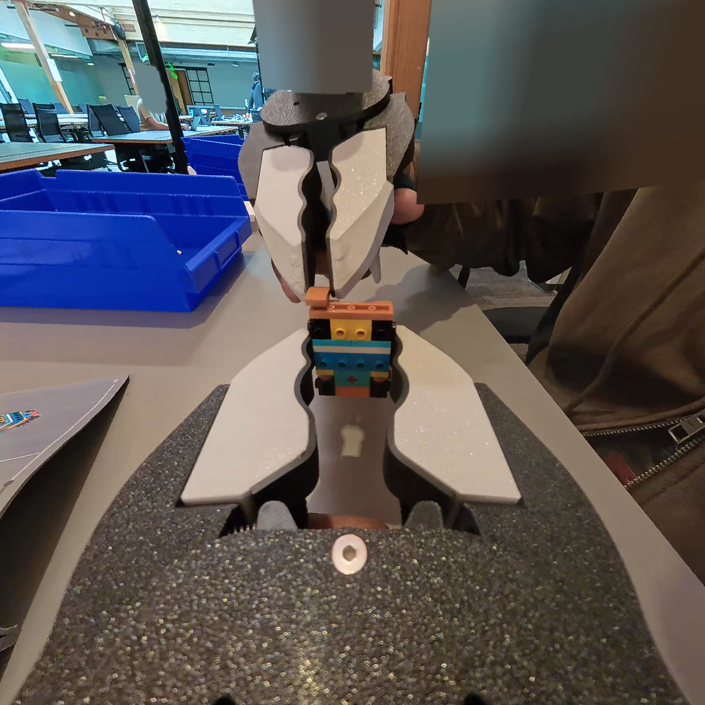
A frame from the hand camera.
Ranking point (657, 694) and the multicoloured brick sub-assembly @ (351, 358) by depth, the farther comes out as the multicoloured brick sub-assembly @ (351, 358).
From the viewpoint of this photo, point (2, 60) is 4.486 m away.
The camera is separated from point (128, 426) by 0.209 m.
Of the pair point (693, 686) and point (51, 402), the one farther out is point (51, 402).
In camera coordinates, point (404, 222) has a depth of 0.159 m.
A straight line from the multicoloured brick sub-assembly @ (351, 358) to point (51, 402) would be 0.239 m long.
Point (524, 282) is at a depth of 2.253 m.
